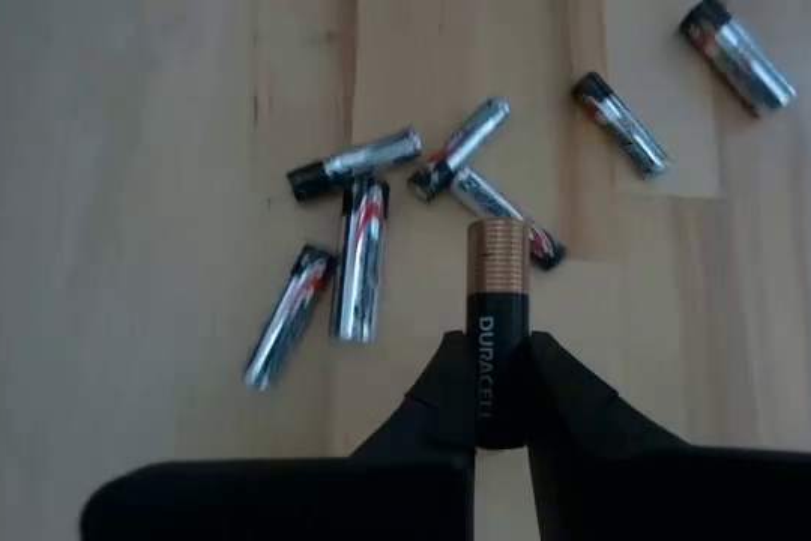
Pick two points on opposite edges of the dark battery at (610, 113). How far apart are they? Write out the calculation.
True size ≈ 4.5 cm
Edges: (580, 79), (663, 172)
Size in pixels = √((663 - 580)² + (172 - 79)²) = 125 px
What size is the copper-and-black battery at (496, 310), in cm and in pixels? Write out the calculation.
True size ≈ 4.7 cm
Edges: (495, 448), (498, 218)
Size in pixels = √((498 - 495)² + (448 - 218)²) = 230 px
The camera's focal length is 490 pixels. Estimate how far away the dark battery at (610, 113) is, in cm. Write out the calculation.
Distance = focal length · true size / size in pixels = 490 · 4.5 / 125 = 17.6 cm
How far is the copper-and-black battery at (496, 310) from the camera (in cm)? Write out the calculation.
Distance = focal length · true size / size in pixels = 490 · 4.7 / 230 = 10.0 cm
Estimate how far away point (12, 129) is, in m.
0.148
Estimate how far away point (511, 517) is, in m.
0.146
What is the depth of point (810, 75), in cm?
19.6
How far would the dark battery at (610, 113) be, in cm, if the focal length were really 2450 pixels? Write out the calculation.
Distance = focal length · true size / size in pixels = 2450 · 4.5 / 125 = 88.2 cm
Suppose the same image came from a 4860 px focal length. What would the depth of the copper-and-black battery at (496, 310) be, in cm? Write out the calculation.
Distance = focal length · true size / size in pixels = 4860 · 4.7 / 230 = 99.3 cm
